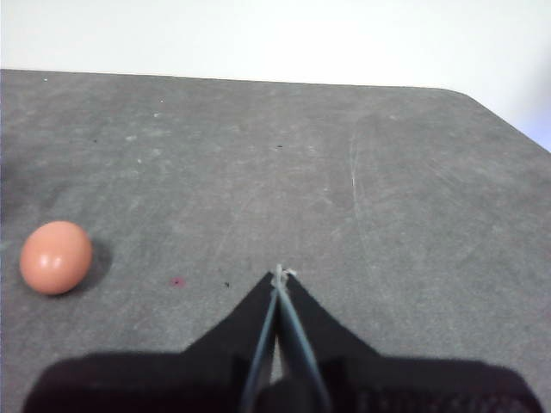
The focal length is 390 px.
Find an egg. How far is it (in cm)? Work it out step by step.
Position in the image: (56, 256)
Endpoints: (32, 233), (80, 282)
Apparent span = √((80 - 32)² + (282 - 233)²) = 69 px
Real span ≈ 4.8 cm
Depth = focal length · real span / apparent span = 390 · 4.8 / 69 = 27.1 cm
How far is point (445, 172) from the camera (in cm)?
46.8
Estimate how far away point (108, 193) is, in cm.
38.1
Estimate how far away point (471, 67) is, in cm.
74.0
